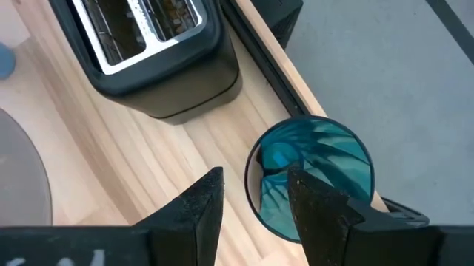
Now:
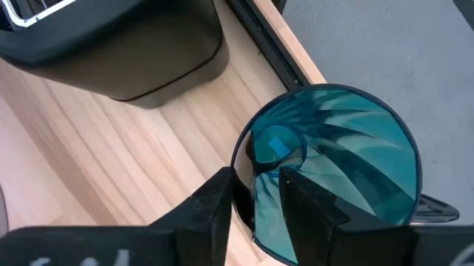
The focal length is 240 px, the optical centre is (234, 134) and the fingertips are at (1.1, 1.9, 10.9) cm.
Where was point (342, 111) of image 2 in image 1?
[332, 134]
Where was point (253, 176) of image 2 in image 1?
[261, 179]
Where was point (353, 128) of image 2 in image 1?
[341, 148]
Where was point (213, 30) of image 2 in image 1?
[232, 66]
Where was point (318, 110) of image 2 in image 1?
[313, 132]
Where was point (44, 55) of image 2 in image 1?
[123, 89]
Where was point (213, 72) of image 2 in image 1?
[229, 97]
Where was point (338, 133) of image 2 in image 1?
[328, 152]
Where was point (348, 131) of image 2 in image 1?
[336, 150]
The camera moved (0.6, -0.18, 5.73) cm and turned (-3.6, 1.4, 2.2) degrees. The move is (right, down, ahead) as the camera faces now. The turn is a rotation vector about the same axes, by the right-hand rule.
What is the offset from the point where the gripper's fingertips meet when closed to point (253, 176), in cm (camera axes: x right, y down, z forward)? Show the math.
In image 1: (261, 179)
Lens distortion: small, but the shift is too small to rely on once the turn is undone
Depth by eye ≈ 12.1 cm
Right of the camera = (x − centre x) × depth / focal length = (253 − 234) × 12.1 / 240 = 1.0 cm
Down from the camera = (y − centre y) × depth / focal length = (176 − 134) × 12.1 / 240 = 2.1 cm
Offset = (right, down, depth) − fingertips = (1.0, 2.1, 12.1) − (1.1, 1.9, 10.9) = (-0.1, 0.2, 1.2) cm
Between the fingers? maybe
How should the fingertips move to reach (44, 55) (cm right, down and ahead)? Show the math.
In image 1: (123, 89)
Lens distortion: small
With the camera's turn undone = (123, 89) rotated by (3.6, -1.4, -2.2) degrees = (112, 77)
Disparity in x = 112 − 44 = 68 px
Pixels from centre = 112 − 234 = -122 px
Depth = (focal length × move right − pixels from centre × move ahead) / disparity = (240 × 0.6 − (-122) × 5.73) / 68 = (144 − (-699.06)) / 68 = 843.06 / 68 = 12.4 cm
Right of the camera ≈ -10.0 cm
Down from the camera ≈ -4.2 cm
Offset = (right, down, depth) − fingertips = (-10.0, -4.2, 12.4) − (1.1, 1.9, 10.9) = (-11.1, -6.1, 1.5) cm
Between the fingers? no
